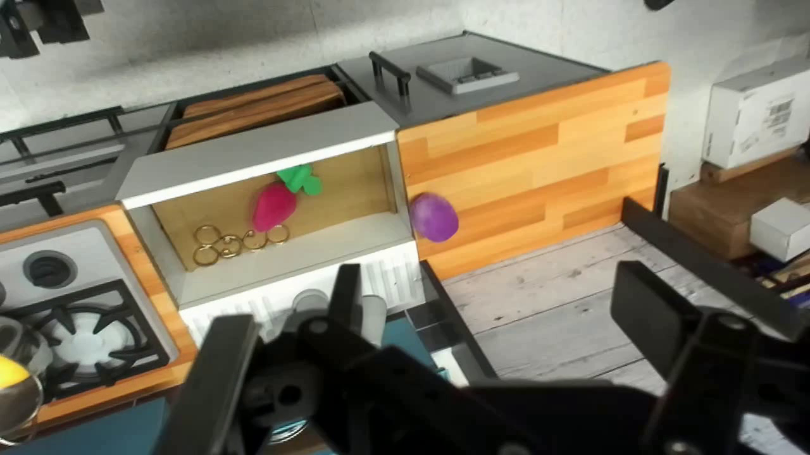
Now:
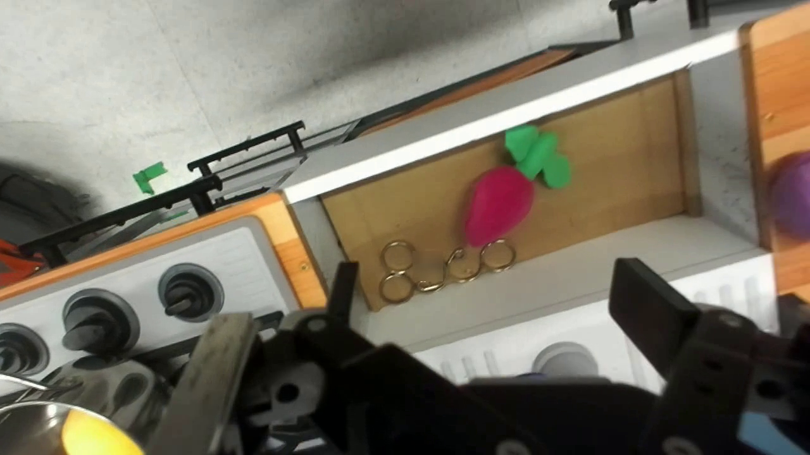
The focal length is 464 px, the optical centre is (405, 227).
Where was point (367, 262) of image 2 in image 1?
[183, 239]
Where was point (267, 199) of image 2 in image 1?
[109, 208]
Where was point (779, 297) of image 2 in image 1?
[420, 262]
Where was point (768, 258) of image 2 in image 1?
[414, 242]
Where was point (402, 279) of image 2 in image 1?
[210, 250]
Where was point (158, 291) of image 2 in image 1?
[23, 268]
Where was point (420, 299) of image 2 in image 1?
[223, 263]
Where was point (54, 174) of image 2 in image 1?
out of view
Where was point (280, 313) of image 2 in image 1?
[120, 281]
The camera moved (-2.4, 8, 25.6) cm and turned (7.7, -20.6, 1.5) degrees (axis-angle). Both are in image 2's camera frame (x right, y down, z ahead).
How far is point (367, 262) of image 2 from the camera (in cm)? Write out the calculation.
In image 1: (183, 239)
Lens distortion: small
With the camera's turn undone = (183, 239) rotated by (-7.7, 20.6, -1.5) degrees = (364, 302)
Shift in y = 302 − 262 = 40 px
Pixels from centre = 302 − 227 = 75 px
Depth = (focal length × move down − pixels from centre × move ahead) / shift = (464 × 8 − 75 × 25.6) / 40 = (3712 − 1920) / 40 = 1792 / 40 = 44.8 cm
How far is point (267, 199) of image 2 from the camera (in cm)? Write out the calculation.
In image 1: (109, 208)
Lens distortion: small
With the camera's turn undone = (109, 208) rotated by (-7.7, 20.6, -1.5) degrees = (307, 274)
Shift in y = 274 − 199 = 75 px
Pixels from centre = 274 − 227 = 47 px
Depth = (focal length × move down − pixels from centre × move ahead) / shift = (464 × 8 − 47 × 25.6) / 75 = (3712 − 1203.2) / 75 = 2508.8 / 75 = 33.5 cm
